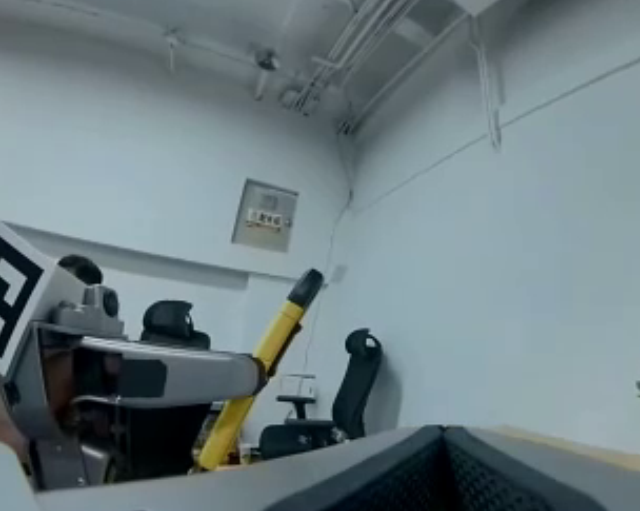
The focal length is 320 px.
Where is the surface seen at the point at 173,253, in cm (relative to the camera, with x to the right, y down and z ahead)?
(-112.1, -2.2, 255.6)

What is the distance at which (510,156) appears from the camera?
49.39 inches

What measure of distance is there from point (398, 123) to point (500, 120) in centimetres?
115.2

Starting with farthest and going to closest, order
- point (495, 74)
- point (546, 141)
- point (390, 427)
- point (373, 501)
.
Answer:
1. point (390, 427)
2. point (495, 74)
3. point (546, 141)
4. point (373, 501)

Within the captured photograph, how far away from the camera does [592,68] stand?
88.2 cm

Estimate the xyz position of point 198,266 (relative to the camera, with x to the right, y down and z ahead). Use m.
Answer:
(-0.965, 0.077, 2.677)

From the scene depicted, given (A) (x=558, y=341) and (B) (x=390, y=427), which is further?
(B) (x=390, y=427)

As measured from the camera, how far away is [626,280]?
66.1 cm

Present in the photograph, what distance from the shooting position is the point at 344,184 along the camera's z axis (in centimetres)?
310.6

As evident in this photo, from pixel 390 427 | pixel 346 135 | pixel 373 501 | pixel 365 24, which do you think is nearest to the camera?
pixel 373 501

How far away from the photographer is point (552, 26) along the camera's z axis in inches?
44.49

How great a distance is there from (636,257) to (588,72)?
850 millimetres

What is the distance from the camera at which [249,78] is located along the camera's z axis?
113.23 inches

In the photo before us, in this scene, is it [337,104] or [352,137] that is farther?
[352,137]

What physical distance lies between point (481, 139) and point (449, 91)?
0.60m

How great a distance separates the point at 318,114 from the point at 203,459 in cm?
328.9

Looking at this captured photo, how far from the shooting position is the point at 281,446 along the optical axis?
1.69 meters

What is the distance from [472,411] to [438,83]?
209.5cm

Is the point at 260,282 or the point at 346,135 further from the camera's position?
the point at 346,135

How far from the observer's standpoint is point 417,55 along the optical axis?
2056mm

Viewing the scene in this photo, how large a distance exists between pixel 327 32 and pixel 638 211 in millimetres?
2582

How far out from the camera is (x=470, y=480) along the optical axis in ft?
0.24

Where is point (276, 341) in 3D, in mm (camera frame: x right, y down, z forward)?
(-28, 53, 206)
